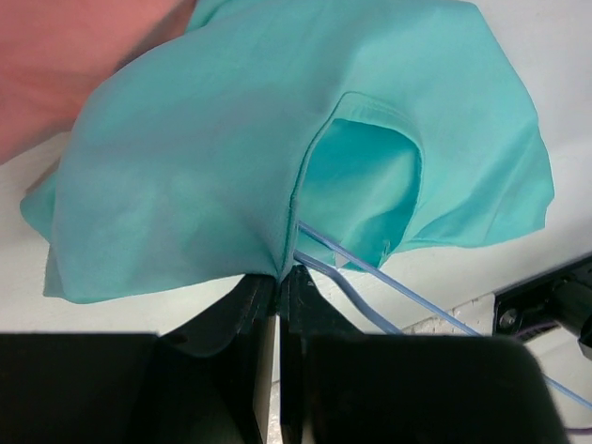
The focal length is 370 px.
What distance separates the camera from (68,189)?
176mm

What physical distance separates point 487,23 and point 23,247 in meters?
0.409

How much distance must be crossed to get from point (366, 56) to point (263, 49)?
0.068 meters

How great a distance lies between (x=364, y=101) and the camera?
241mm

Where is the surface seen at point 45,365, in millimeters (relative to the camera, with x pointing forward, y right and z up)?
(31, -22, -13)

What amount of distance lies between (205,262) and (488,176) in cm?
27.8

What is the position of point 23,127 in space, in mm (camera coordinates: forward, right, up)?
(206, -155, 54)

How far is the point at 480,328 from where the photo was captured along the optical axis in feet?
1.554

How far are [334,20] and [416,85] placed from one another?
7.7 centimetres

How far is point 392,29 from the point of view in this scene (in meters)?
0.246

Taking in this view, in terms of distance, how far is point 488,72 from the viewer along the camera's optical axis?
0.297m

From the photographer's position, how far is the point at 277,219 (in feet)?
0.482

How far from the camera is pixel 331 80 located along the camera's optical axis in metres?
0.225

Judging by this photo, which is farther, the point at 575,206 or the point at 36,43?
the point at 575,206

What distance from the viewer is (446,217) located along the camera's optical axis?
1.126 feet

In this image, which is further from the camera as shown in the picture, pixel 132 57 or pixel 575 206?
pixel 575 206

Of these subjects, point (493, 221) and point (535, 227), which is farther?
point (535, 227)

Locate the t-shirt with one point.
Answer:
(231,138)
